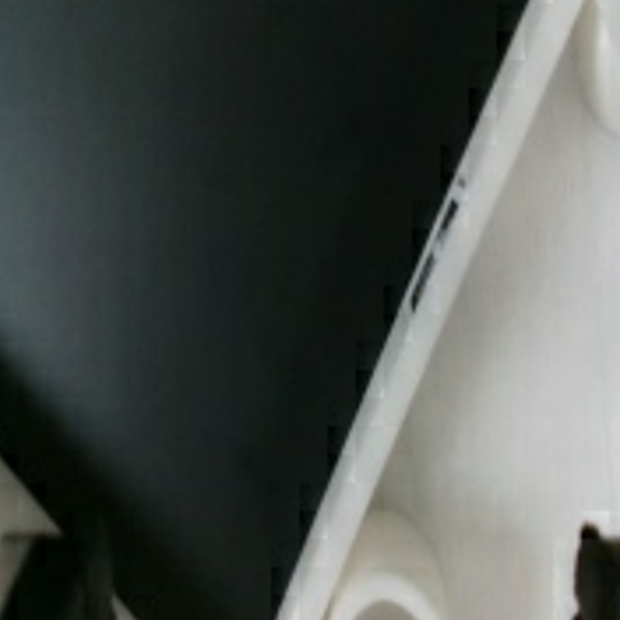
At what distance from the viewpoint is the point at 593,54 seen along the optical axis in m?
0.136

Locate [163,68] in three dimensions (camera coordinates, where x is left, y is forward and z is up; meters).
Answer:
(0.045, 0.169, 0.041)

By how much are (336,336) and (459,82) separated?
0.054 m

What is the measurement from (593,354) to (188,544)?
12.6cm

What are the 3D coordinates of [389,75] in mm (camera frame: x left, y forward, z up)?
(-23, 159, 38)

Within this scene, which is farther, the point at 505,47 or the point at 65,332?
the point at 65,332

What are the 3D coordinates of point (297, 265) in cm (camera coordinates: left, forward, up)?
(0.4, 16.8, 0.8)

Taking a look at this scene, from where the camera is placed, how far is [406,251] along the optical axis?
163 mm

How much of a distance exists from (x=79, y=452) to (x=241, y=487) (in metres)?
0.055

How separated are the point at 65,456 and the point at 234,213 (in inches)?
2.93

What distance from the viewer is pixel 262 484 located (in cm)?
17.6

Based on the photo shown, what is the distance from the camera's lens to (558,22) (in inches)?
4.97

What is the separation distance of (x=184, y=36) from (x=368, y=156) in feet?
0.193

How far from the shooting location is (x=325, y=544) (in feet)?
0.477

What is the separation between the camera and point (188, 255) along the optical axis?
0.173m

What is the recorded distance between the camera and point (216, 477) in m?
0.178

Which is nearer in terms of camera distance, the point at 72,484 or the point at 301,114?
the point at 301,114

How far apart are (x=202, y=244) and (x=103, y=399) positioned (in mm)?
45

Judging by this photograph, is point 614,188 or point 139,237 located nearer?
point 614,188

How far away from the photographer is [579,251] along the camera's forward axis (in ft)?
0.504

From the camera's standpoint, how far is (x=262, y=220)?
16.8 cm
